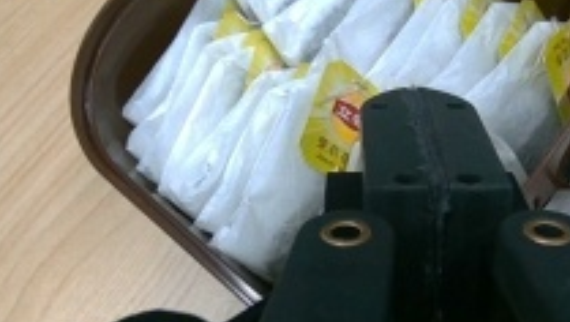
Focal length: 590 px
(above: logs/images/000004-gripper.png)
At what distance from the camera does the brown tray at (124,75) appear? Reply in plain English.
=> The depth of the brown tray at (124,75) is 18.8 cm.
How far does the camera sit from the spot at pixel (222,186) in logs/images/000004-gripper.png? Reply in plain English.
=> From the look of it, the spot at pixel (222,186) in logs/images/000004-gripper.png is 17.5 cm from the camera.
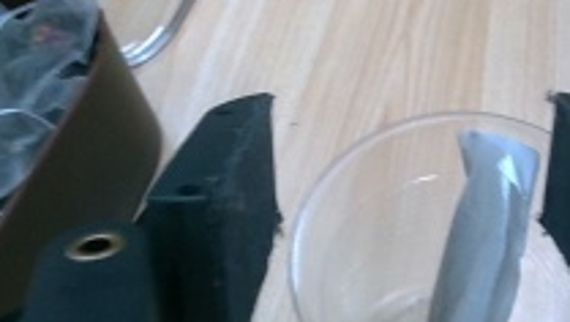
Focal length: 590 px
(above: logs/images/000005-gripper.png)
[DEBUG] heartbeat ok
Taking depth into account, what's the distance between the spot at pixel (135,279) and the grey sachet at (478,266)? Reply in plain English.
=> The direct distance between the spot at pixel (135,279) and the grey sachet at (478,266) works out to 6.8 cm.
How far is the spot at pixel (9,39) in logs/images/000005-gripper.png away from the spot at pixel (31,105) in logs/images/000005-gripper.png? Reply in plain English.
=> In the real scene, the spot at pixel (9,39) in logs/images/000005-gripper.png and the spot at pixel (31,105) in logs/images/000005-gripper.png are separated by 3.0 cm, point to point.
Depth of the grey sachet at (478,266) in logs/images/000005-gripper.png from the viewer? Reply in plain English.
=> The grey sachet at (478,266) in logs/images/000005-gripper.png sits 11.1 cm from the camera.
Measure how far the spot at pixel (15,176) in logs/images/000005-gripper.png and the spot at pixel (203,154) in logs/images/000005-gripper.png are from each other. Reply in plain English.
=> The straight-line distance between the spot at pixel (15,176) in logs/images/000005-gripper.png and the spot at pixel (203,154) in logs/images/000005-gripper.png is 11.3 cm.
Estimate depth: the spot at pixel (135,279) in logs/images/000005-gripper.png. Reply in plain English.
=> The camera is separated from the spot at pixel (135,279) in logs/images/000005-gripper.png by 7.1 cm.
